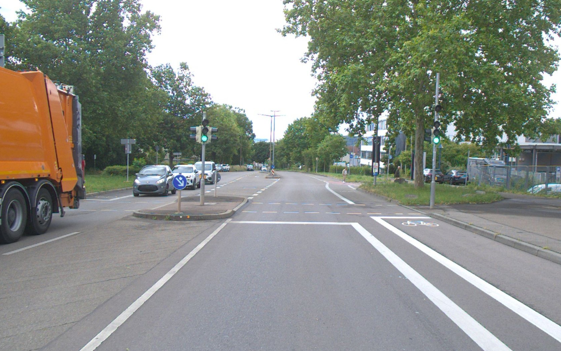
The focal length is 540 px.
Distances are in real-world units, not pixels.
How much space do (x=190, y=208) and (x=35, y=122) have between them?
714cm

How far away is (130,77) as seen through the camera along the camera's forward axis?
42979 millimetres

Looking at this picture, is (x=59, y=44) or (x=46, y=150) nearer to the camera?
(x=46, y=150)

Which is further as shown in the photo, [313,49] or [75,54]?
[75,54]

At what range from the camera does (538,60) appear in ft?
82.4

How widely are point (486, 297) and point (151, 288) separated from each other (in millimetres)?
4090

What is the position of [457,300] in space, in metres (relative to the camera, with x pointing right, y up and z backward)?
(2.01, -1.36, -6.08)

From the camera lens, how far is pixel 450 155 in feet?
214

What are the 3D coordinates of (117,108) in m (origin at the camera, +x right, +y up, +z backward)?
(-12.24, 4.80, -40.83)

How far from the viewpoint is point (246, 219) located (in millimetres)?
15290

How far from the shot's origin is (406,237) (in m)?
11.8

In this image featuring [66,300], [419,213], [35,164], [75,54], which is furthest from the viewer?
[75,54]

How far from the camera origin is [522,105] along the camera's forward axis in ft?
80.3

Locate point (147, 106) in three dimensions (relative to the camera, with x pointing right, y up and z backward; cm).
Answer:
(-1030, 510, -4193)

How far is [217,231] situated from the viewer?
495 inches

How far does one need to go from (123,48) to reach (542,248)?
36106 mm

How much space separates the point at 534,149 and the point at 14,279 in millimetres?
58146

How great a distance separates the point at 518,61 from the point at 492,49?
1945 millimetres

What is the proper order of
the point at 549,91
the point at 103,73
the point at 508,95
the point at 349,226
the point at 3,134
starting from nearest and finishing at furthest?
1. the point at 3,134
2. the point at 349,226
3. the point at 508,95
4. the point at 549,91
5. the point at 103,73

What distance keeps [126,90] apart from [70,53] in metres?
5.72

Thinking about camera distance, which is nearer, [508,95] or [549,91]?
[508,95]

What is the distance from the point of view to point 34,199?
1150 centimetres

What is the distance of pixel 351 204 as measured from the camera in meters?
21.2
